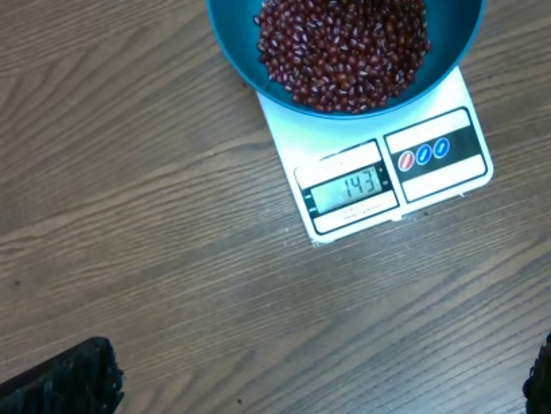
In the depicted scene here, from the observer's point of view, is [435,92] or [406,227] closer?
[435,92]

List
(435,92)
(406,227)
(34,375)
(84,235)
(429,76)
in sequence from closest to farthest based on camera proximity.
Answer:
(34,375), (429,76), (435,92), (406,227), (84,235)

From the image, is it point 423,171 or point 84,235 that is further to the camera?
point 84,235

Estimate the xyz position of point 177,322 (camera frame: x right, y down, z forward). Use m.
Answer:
(-0.078, 0.094, 0.368)

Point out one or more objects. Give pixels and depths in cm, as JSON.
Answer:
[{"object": "white kitchen scale", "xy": [431, 154], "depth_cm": 32.4}]

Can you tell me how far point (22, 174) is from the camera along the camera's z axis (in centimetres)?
39.3

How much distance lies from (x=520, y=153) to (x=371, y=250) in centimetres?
14.5

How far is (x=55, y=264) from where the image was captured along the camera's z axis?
38.5 cm

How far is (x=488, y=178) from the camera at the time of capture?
0.32 metres

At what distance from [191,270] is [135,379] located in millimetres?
100

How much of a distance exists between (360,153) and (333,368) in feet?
0.57

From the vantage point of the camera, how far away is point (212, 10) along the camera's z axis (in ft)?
0.88

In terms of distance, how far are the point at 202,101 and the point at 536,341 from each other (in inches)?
13.15

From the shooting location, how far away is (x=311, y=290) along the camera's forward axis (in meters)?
0.35

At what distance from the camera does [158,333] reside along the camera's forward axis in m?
0.37

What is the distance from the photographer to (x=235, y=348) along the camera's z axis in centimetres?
36.0

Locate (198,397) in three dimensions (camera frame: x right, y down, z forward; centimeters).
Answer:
(-6.1, 15.4, 36.2)

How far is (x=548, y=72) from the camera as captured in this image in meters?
0.33
